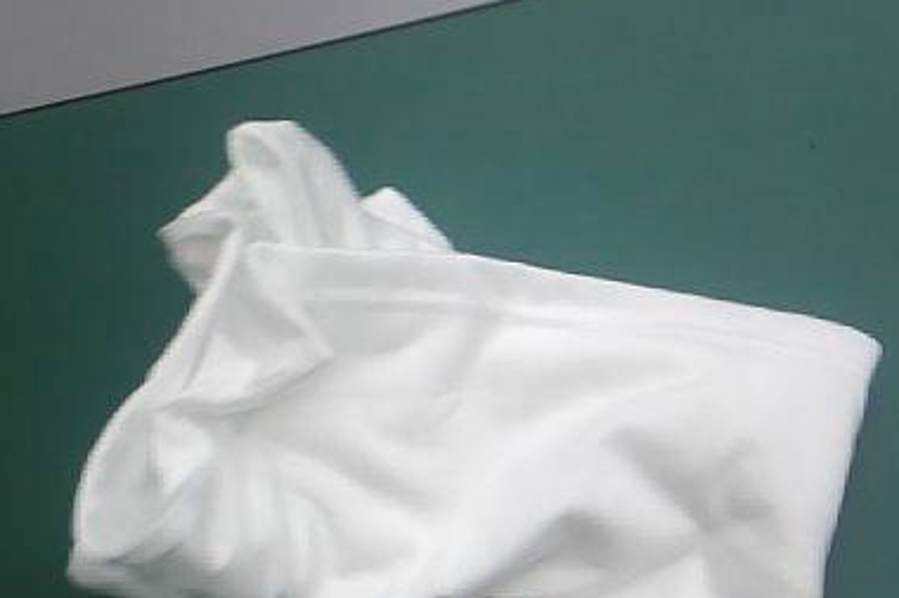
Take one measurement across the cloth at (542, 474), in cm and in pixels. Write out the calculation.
Physical size ≈ 26.3 cm
Edges: (164, 352), (824, 565)
Apparent size = √((824 - 164)² + (565 - 352)²) = 694 px
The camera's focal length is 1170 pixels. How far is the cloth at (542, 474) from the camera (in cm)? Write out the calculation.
Distance from the camera = focal length · physical size / apparent size = 1170 · 26.3 / 694 = 44.3 cm
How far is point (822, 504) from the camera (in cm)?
40.1
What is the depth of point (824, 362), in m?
0.42
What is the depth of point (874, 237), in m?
0.44
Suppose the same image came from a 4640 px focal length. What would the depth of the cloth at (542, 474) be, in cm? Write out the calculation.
Distance from the camera = focal length · physical size / apparent size = 4640 · 26.3 / 694 = 175.8 cm
